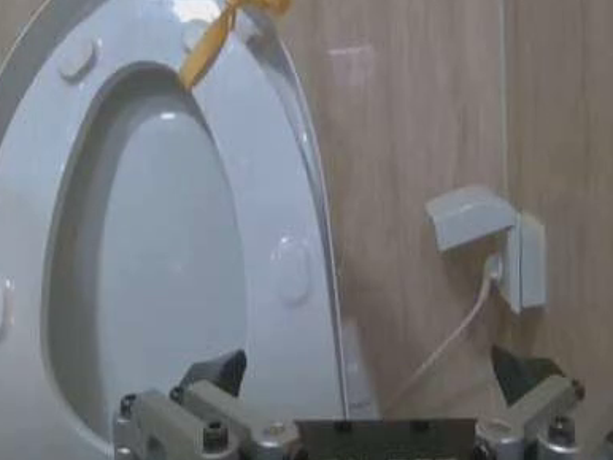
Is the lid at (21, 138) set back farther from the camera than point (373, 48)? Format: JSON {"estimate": false}
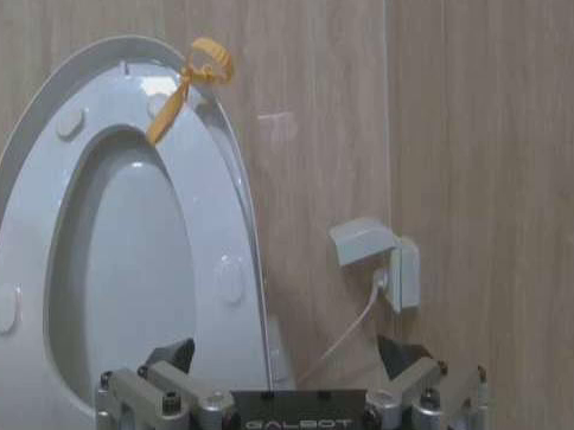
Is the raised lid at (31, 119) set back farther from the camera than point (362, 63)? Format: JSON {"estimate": false}
